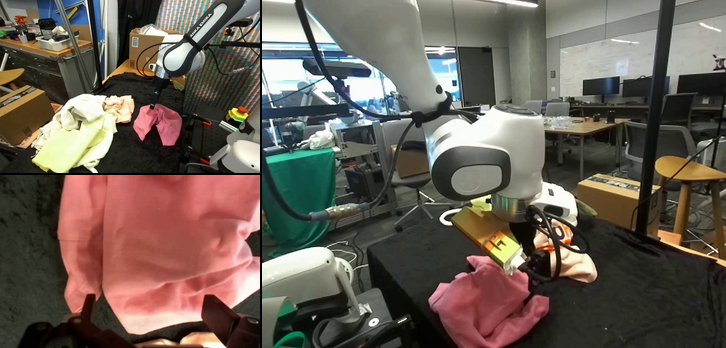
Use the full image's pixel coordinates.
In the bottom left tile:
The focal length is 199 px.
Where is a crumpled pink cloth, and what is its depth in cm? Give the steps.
Location: (160, 250)
Endpoints: (61, 255), (252, 255)
Size in the image = 252 - 61 = 191 px
True size ≈ 15.4 cm
Distance from the camera = focal length · true size / size in the image = 199 · 15.4 / 191 = 16.0 cm
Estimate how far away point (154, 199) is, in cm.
16.7
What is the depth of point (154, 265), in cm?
15.7
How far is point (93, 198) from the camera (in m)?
0.17
